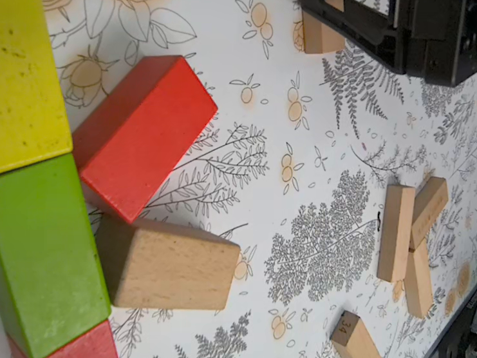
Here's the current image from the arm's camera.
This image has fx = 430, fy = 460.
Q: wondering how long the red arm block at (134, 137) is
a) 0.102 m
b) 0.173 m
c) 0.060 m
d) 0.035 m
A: c
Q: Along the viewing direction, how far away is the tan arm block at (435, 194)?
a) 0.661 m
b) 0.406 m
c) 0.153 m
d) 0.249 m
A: b
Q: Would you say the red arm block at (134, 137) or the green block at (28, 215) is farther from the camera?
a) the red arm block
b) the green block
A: a
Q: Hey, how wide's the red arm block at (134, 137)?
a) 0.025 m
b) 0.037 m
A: b
